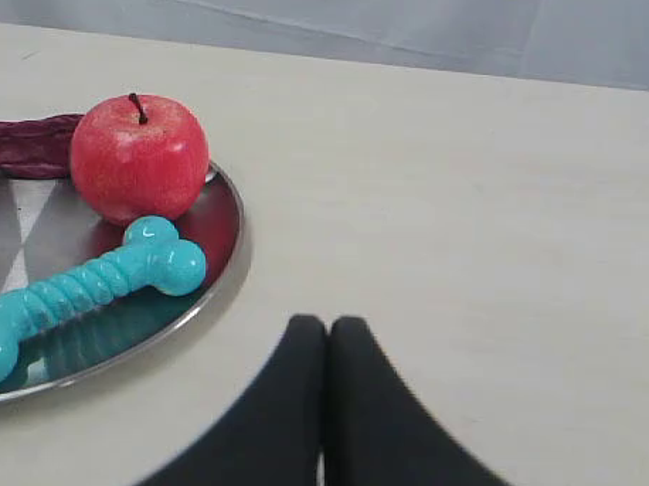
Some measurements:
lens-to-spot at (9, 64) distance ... 0.65 m
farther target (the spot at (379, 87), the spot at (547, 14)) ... the spot at (547, 14)
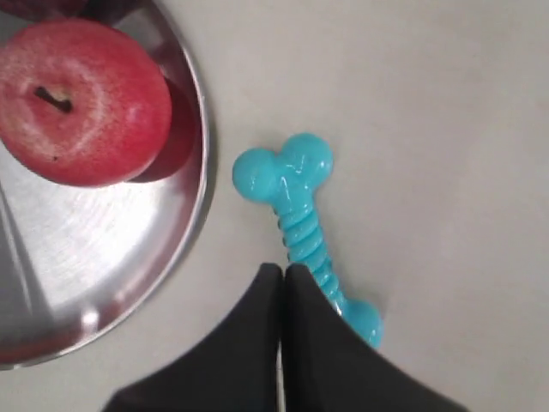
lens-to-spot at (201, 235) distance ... 0.27 m
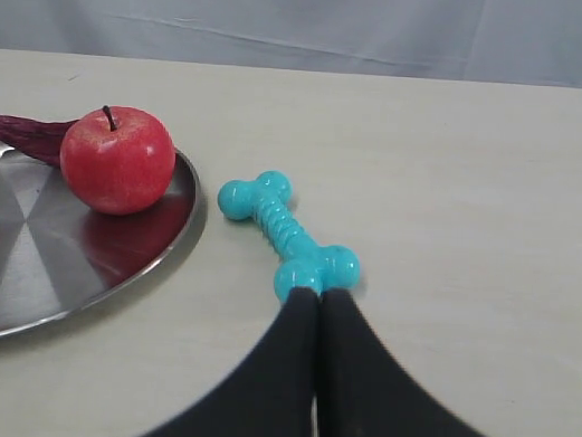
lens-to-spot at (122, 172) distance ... 0.40 m
